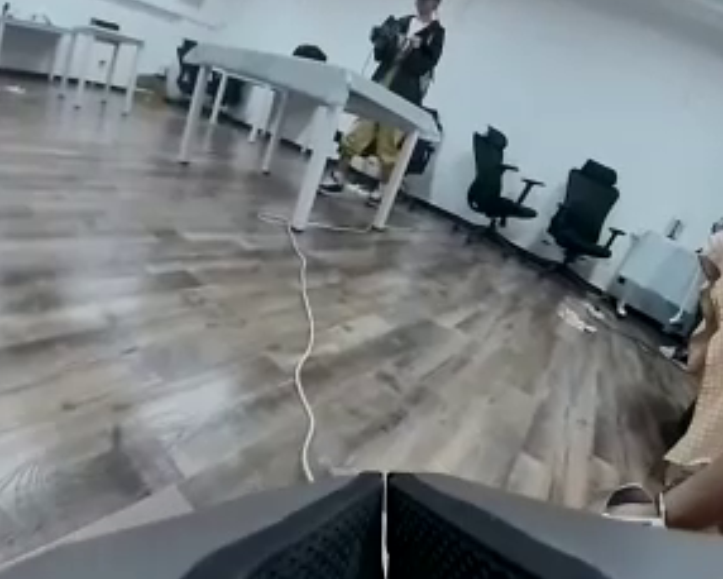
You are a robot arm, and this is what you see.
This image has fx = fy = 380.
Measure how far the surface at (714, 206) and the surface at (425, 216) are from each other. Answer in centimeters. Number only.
280.5

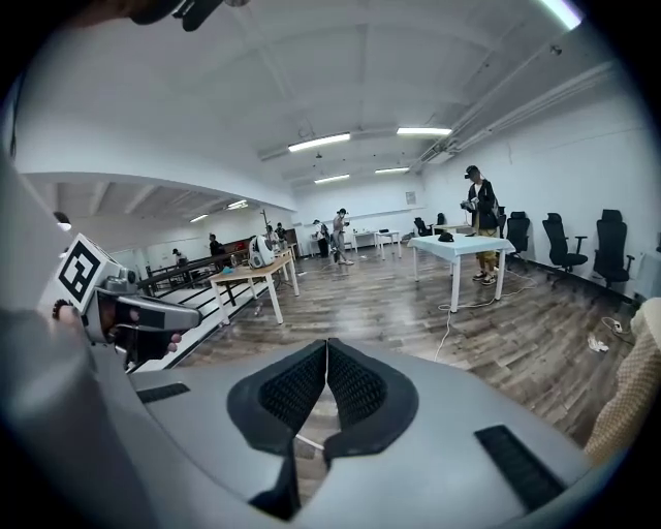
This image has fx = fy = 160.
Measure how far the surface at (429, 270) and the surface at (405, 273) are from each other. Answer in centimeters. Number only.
54.8

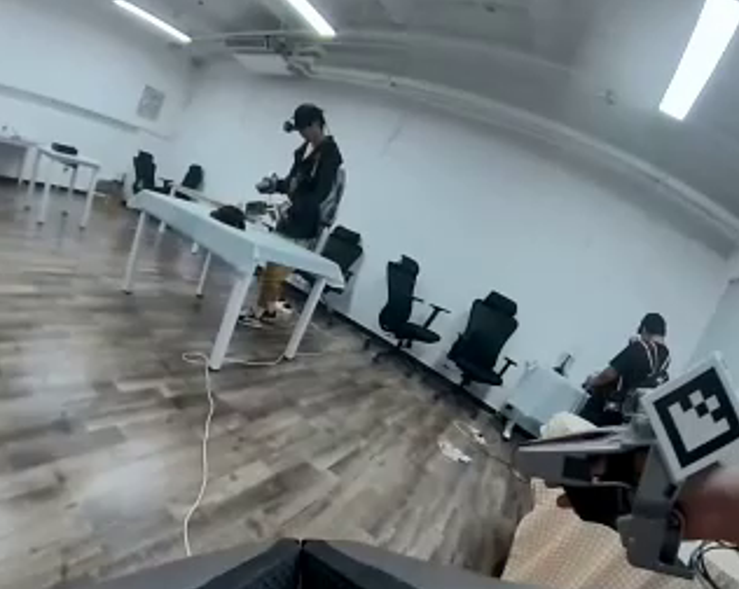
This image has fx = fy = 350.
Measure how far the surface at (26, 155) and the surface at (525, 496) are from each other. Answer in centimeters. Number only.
829.1

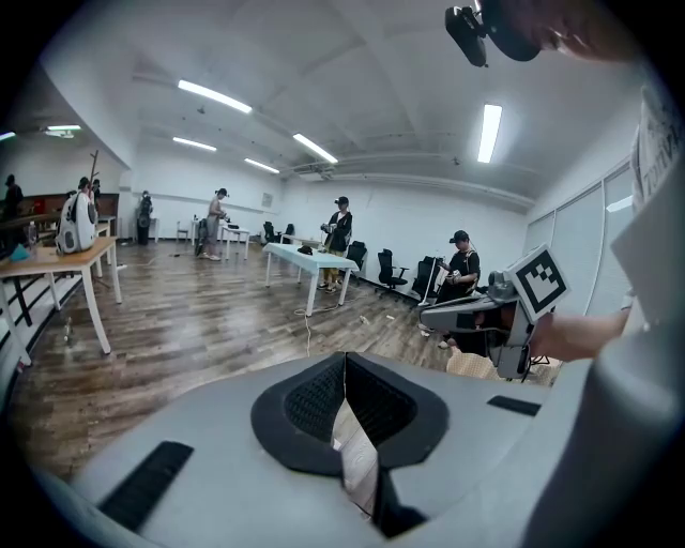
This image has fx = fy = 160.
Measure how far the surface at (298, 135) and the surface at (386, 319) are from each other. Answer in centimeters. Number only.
396.6

